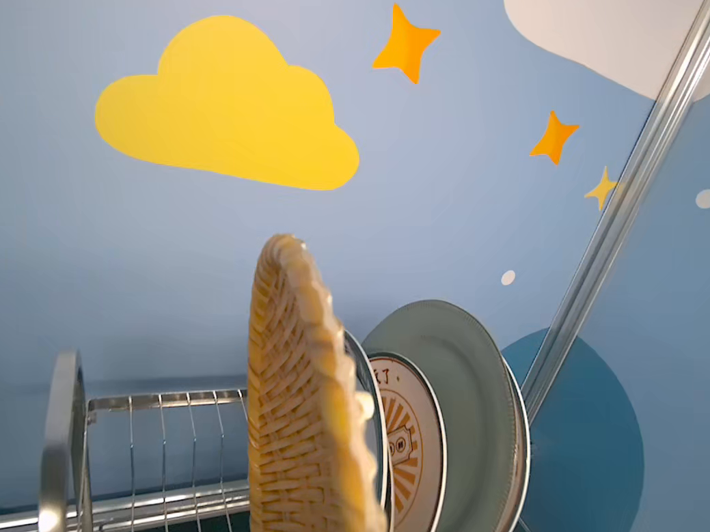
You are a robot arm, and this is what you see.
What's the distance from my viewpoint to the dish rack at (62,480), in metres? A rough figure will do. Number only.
0.23
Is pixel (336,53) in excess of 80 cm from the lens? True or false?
False
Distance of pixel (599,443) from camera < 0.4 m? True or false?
False
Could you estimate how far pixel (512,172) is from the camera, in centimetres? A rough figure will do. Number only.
64
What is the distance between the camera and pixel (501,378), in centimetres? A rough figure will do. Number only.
31
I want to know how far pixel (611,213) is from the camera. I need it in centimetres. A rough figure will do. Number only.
74
